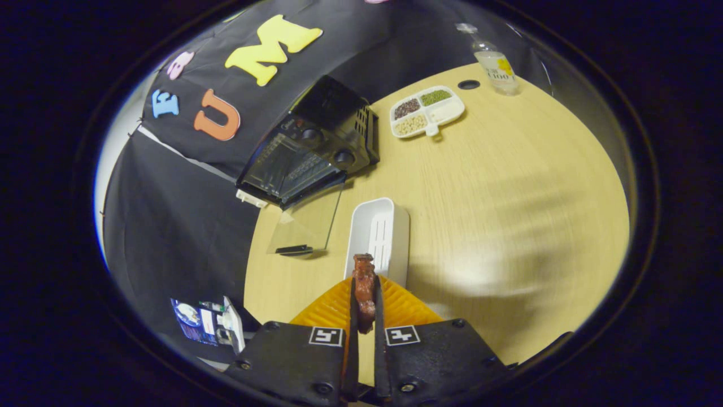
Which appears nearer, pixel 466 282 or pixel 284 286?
pixel 466 282

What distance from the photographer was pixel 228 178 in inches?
33.07

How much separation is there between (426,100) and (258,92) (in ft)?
2.176

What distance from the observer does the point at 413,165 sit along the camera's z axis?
12.45 inches

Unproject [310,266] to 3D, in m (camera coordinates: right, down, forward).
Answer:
(-0.127, 0.154, 0.377)

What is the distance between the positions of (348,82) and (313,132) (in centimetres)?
43.8

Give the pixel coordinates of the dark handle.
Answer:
(294, 249)

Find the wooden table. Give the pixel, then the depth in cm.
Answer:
(508, 215), 17.0 cm

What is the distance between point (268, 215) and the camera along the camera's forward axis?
2.461ft

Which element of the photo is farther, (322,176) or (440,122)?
(322,176)

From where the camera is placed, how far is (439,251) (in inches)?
8.46

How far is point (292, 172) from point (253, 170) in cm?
19.7

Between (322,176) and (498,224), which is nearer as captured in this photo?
(498,224)

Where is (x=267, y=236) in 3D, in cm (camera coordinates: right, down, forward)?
(-40.6, 13.9, 65.5)

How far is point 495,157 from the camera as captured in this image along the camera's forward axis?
0.211m

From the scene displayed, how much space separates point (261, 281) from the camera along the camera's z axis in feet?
1.771

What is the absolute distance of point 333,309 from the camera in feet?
0.296

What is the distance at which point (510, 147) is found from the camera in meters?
0.195

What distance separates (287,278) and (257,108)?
2.544ft
